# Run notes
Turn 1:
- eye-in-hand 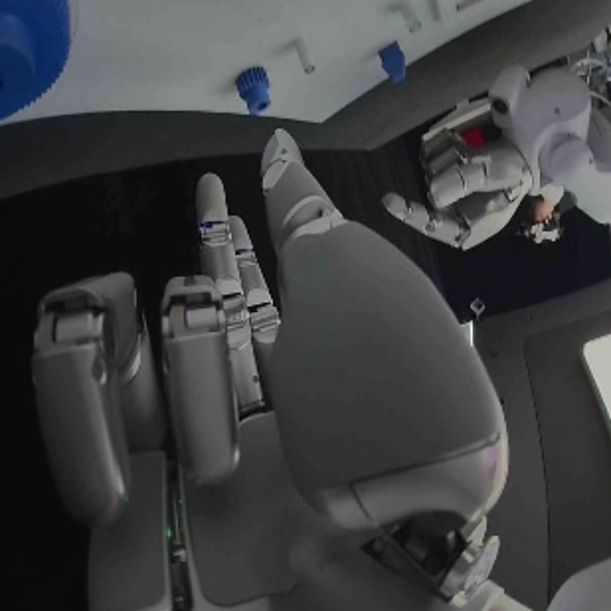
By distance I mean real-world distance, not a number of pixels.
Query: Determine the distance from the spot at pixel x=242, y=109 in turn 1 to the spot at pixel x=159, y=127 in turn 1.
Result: Straight line: 7.1 centimeters.
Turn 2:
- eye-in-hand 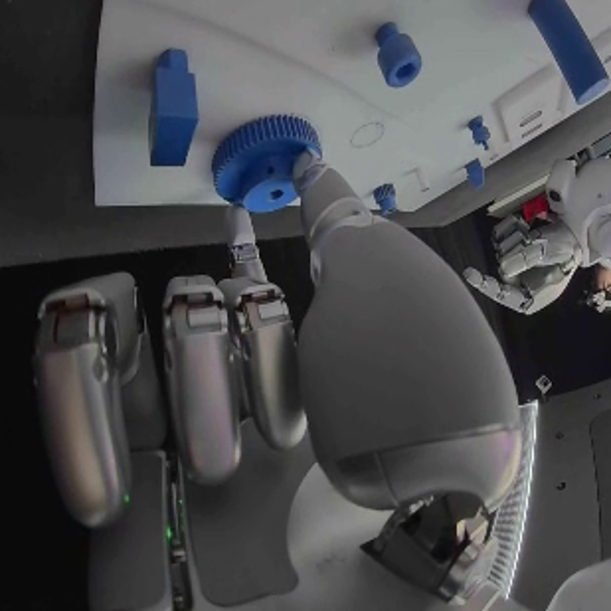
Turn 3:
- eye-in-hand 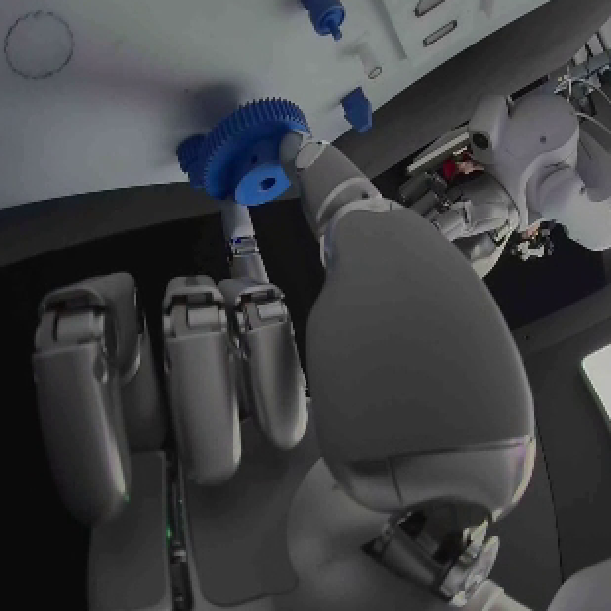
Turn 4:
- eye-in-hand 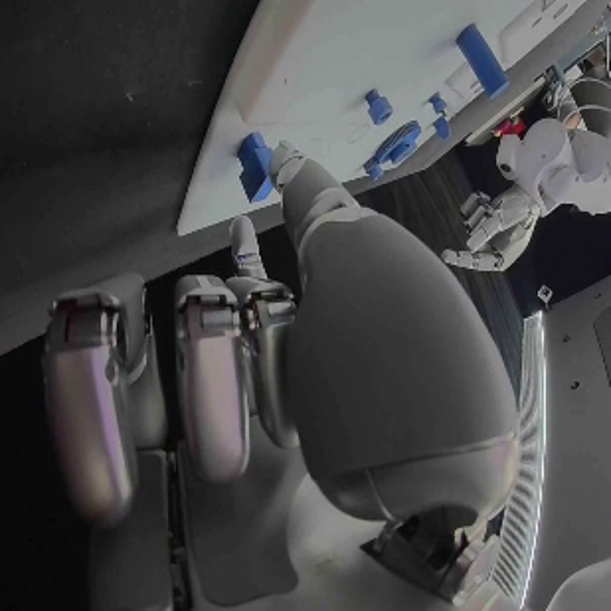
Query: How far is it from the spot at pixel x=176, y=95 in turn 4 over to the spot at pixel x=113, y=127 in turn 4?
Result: They're about 2.8 centimeters apart.
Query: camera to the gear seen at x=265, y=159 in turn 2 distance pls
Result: 12.3 centimeters from the camera.
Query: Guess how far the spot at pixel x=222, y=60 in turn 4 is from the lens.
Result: About 8.5 centimeters.
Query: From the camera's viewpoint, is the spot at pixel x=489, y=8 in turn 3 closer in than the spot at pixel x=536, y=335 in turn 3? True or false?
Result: True
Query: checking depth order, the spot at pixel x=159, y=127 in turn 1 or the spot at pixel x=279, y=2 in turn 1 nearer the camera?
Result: The nearer one is the spot at pixel x=279, y=2 in turn 1.
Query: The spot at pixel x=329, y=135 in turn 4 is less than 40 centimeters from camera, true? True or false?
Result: True
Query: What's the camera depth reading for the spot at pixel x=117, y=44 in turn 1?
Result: Its depth is about 7.7 centimeters.
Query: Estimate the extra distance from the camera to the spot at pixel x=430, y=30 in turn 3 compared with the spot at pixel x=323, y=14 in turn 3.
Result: About 3.9 centimeters further away.
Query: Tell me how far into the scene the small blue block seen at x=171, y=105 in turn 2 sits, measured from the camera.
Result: That's 6.2 centimeters.
